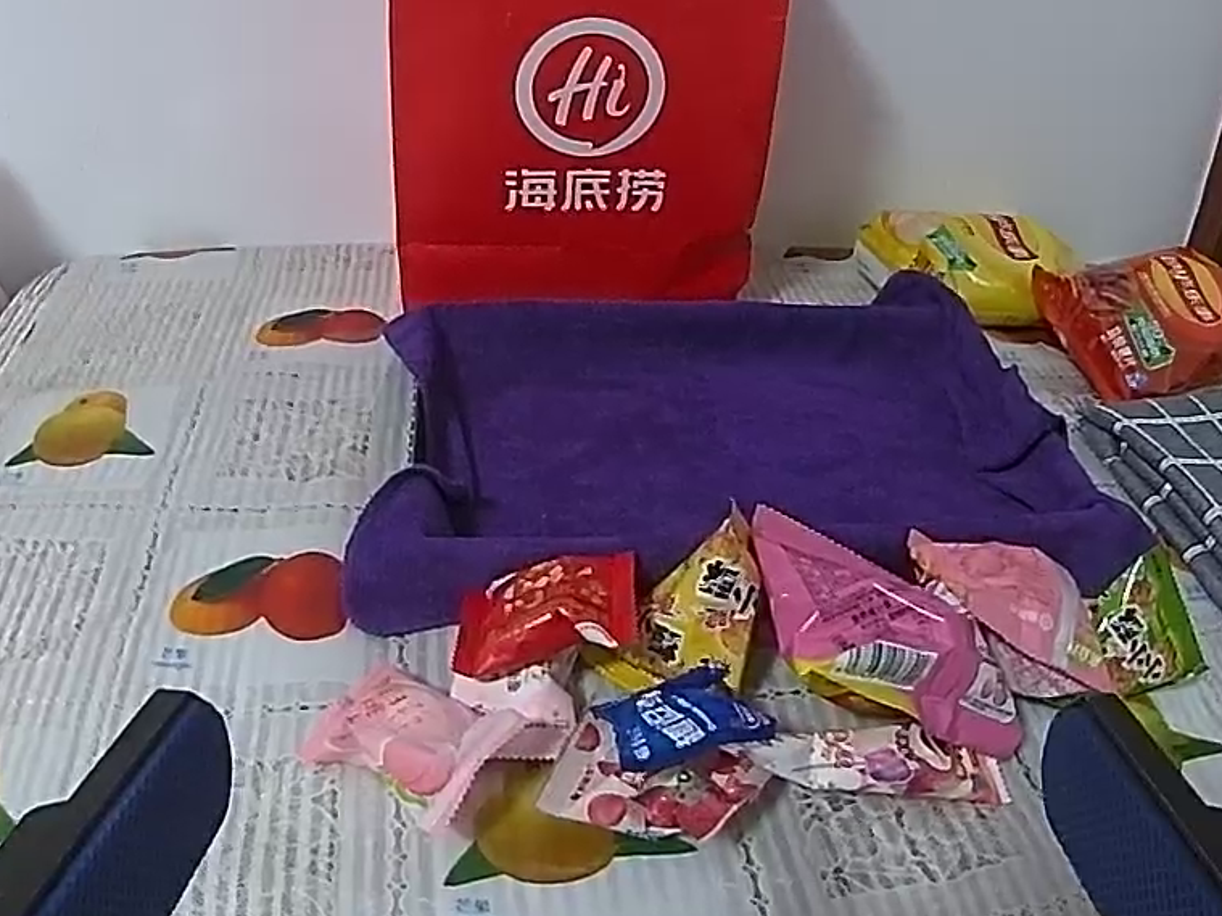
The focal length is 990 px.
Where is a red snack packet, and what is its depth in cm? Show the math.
Location: (577, 598)
Edges: (457, 635), (635, 589)
Size in pixels = √((635 - 457)² + (635 - 589)²) = 184 px
Actual size ≈ 7.1 cm
Distance from the camera = focal length × actual size / size in pixels = 990 × 7.1 / 184 = 38.2 cm
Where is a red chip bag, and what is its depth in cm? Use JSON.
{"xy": [1158, 322], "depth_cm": 60.0}
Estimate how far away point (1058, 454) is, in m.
0.486
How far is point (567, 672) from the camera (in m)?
0.382
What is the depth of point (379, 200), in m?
0.679
